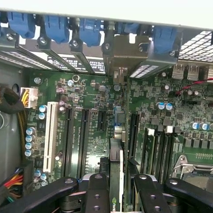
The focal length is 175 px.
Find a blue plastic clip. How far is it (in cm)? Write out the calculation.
Position in the image: (56, 25)
Edges: (45, 30), (68, 27)
Apparent size = √((68 - 45)² + (30 - 27)²) = 23 px
True size ≈ 1.2 cm
Distance from the camera = focal length × true size / apparent size = 175 × 1.2 / 23 = 9.1 cm
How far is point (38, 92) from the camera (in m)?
0.22
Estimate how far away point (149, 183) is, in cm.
9.8
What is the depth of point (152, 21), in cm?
6.9
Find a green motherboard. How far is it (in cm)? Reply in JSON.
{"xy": [88, 89], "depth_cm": 21.8}
